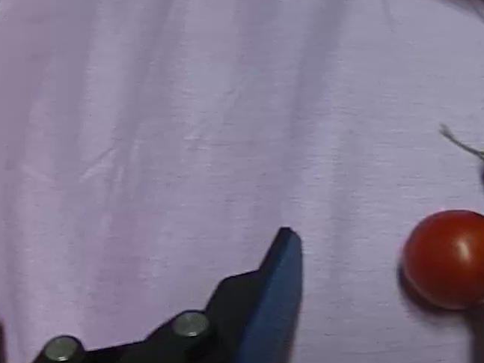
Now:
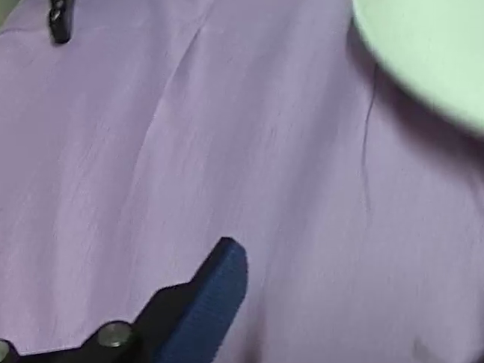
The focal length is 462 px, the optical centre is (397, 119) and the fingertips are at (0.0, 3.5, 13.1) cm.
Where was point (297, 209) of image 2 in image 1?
[326, 30]
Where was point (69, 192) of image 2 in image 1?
[100, 46]
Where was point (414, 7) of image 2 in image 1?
out of view
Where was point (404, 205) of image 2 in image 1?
[423, 26]
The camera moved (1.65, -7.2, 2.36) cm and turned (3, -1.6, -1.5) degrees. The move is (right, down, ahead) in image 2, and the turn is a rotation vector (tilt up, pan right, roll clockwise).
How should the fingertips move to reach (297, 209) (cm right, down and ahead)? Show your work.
Same point in image 1: (326, 30)
Lens distortion: small
Corrected for the turn = (326, 30) rotated by (-3, 1.6, 1.5) degrees = (342, 54)
Parallax in y = 54 - 209 = -155 px
Pixels from centre = 54 - 119 = -65 px
Depth = (focal length * move down - pixels from centre * move ahead) / parallax = (462 * (-7.2) - (-65) * 2.36) / (-155) = (-3326.4 - (-153.4)) / (-155) = -3173 / (-155) = 20.5 cm
Right of the camera: about -4.6 cm
Down from the camera: about 4.1 cm
From the fingertips = (right, down, depth) - fingertips = (-4.6, 4.1, 20.5) - (0.0, 3.5, 13.1) = (-4.6, 0.6, 7.4) cm
Between the fingers? no
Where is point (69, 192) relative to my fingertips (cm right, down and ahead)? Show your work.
Same point in image 1: (100, 46)
Lens distortion: too large to triangulate
Depth: about 20.0 cm
Right of the camera: about -17.7 cm
Down from the camera: about 4.0 cm
From the fingertips = (right, down, depth) - fingertips = (-17.7, 4.0, 20.0) - (0.0, 3.5, 13.1) = (-17.7, 0.5, 6.9) cm
Between the fingers? no
